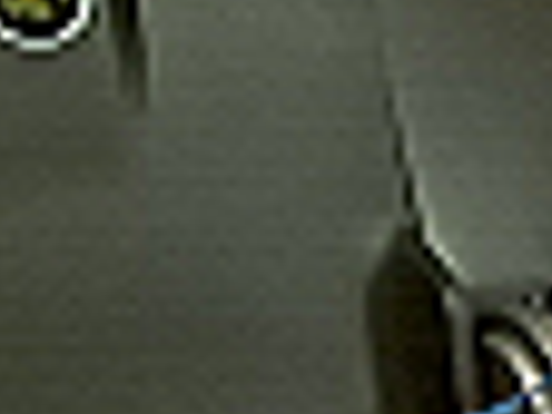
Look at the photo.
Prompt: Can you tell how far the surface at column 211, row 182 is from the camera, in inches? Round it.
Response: Around 17in.

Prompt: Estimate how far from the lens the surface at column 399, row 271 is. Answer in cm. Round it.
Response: It's about 43cm away.

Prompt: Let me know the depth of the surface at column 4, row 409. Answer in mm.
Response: 400mm.

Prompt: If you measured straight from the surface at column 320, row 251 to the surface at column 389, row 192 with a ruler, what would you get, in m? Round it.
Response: Just about 0.05m.

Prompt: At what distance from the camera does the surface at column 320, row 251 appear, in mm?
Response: I'd estimate 434mm.

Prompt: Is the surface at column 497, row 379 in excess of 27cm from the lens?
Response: Yep.

